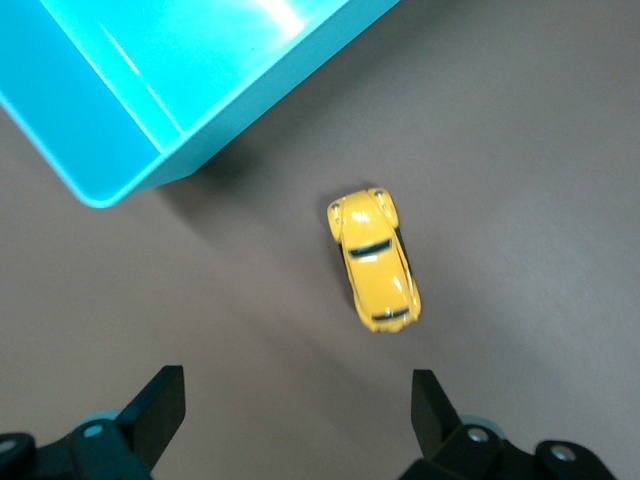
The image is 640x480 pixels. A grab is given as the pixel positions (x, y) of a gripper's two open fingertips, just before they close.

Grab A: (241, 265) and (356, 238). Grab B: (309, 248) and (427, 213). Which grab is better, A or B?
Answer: B

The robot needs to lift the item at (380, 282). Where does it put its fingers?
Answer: [[333, 270], [417, 246]]

